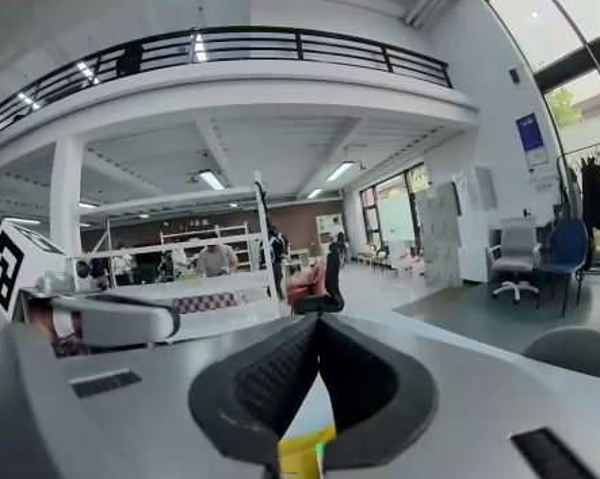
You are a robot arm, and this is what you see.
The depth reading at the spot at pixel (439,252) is 3.3 m.
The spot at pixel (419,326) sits 0.7 m from the camera.
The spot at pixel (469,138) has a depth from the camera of 2.5 m.
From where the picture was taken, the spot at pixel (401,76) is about 1.9 m away.
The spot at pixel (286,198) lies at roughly 5.2 m from the camera.
